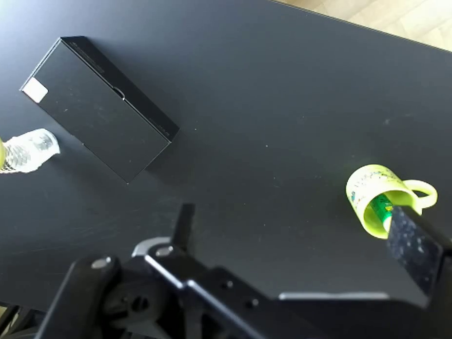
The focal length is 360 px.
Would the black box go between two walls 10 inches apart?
Yes
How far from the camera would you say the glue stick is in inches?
21.9
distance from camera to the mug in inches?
21.3
